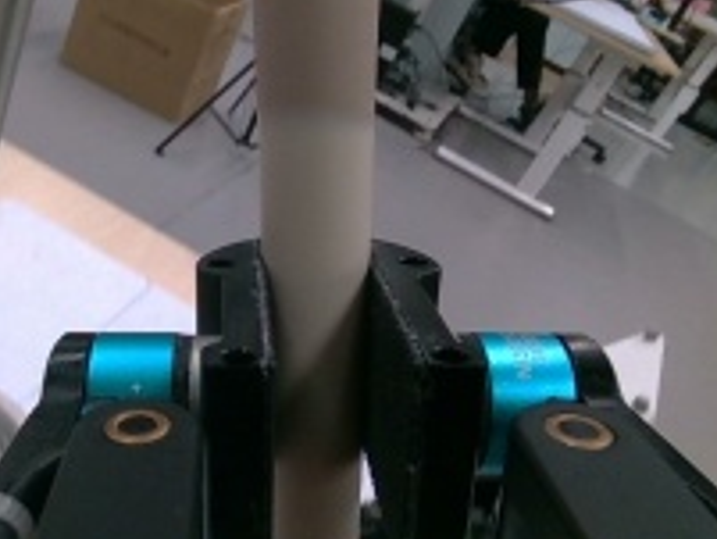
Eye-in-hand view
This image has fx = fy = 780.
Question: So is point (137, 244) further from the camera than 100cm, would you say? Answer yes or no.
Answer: No.

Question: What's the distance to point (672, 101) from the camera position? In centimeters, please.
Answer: Looks like 499.3cm.

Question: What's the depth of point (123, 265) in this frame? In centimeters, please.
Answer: Around 54.7cm.

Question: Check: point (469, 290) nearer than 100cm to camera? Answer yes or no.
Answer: No.

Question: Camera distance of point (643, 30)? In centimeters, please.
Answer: 293.0cm.

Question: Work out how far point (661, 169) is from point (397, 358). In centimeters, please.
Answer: Straight line: 477.8cm.

